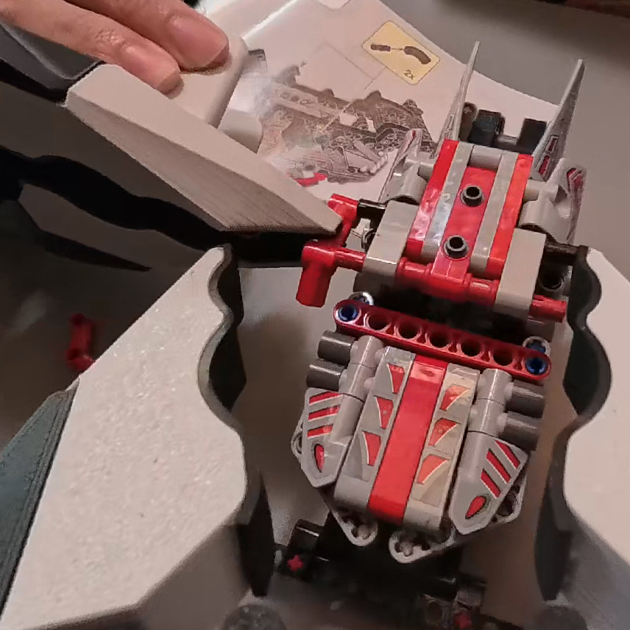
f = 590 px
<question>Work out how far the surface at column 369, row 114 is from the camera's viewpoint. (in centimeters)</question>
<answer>30.3 cm</answer>
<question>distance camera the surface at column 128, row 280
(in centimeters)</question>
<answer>27.3 cm</answer>
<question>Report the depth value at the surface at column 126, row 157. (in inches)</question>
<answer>5.7 in</answer>
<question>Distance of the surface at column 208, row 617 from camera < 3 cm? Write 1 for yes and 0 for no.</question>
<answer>0</answer>
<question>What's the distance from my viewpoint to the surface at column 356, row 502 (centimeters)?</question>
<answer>12.9 cm</answer>
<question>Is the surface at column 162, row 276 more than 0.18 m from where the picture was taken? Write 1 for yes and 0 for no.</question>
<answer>1</answer>
